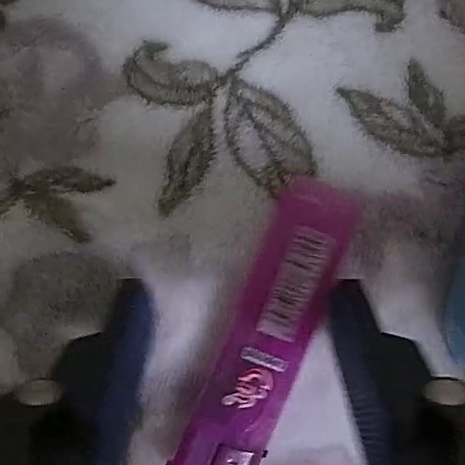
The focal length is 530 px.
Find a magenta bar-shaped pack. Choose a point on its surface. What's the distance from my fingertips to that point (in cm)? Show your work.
Where the fingertips would meet: pixel (235, 297), depth ≈ 13.1 cm
Magenta bar-shaped pack: pixel (283, 299), depth ≈ 11.9 cm
Forward = object depth − fingertip depth = 11.9 − 13.1 = -1.2 cm
Right of the fingertips ≈ 1.1 cm
Down from the fingertips ≈ -0.2 cm
Straight-line distance = √(forward² + right² + down²) = √((-1.2)² + 1.1² + (-0.2)²) = 1.6 cm
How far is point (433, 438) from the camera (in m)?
0.071
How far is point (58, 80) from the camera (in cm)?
13.9
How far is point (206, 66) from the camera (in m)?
0.142
